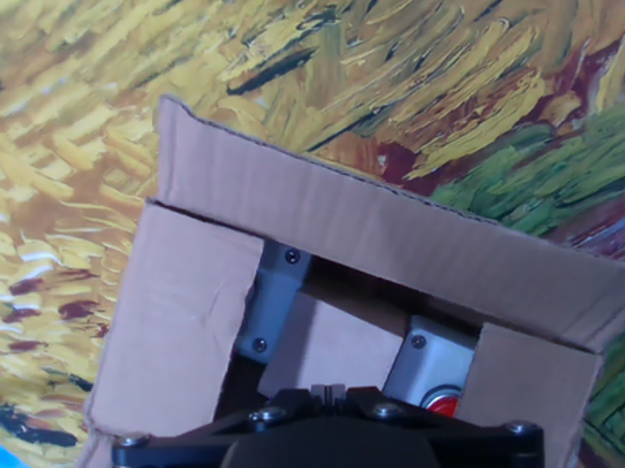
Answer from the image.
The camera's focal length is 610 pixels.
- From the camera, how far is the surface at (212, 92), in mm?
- I'd estimate 403 mm.
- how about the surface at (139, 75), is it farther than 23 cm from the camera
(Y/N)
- Y
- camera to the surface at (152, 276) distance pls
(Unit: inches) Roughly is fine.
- Approximately 11 in.
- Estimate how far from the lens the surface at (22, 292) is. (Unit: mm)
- Close to 422 mm.
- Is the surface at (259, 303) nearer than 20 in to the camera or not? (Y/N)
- Y
